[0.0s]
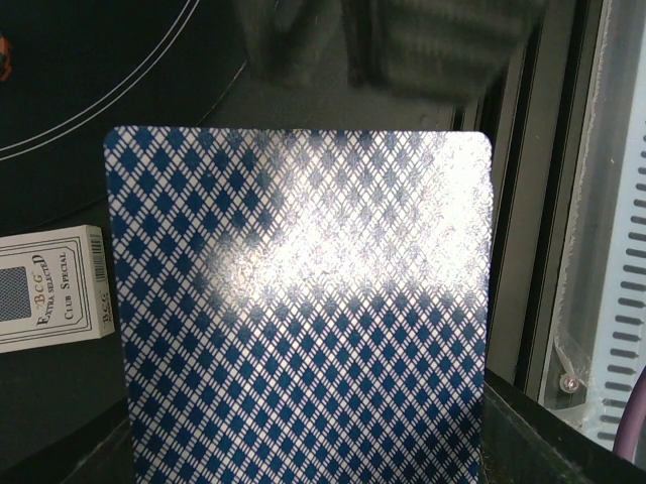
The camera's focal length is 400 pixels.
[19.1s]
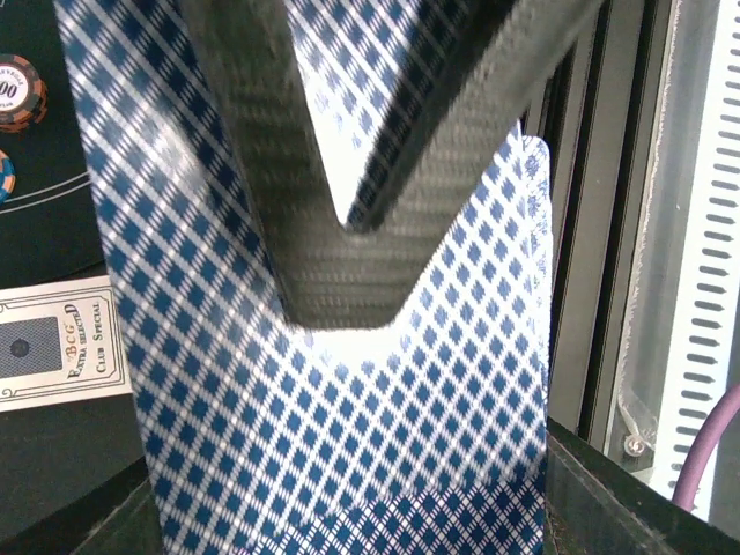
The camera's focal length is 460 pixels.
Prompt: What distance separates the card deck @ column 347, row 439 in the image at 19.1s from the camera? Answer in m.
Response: It's about 0.069 meters away.

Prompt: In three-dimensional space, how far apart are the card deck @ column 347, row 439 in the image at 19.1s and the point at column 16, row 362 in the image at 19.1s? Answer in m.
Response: Looks like 0.249 meters.

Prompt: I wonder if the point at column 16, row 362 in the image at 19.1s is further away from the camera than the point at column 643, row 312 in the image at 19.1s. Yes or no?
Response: No.

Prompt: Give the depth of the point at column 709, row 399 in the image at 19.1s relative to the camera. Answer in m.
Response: That's 0.275 meters.

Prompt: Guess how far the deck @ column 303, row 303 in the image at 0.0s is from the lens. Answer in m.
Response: Close to 0.066 meters.

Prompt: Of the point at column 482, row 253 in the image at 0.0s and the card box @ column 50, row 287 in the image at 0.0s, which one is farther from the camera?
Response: That would be the card box @ column 50, row 287 in the image at 0.0s.

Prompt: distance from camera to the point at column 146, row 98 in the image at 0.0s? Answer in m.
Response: The point at column 146, row 98 in the image at 0.0s sits about 0.245 meters away.

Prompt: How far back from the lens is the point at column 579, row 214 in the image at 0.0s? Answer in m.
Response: Around 0.258 meters.

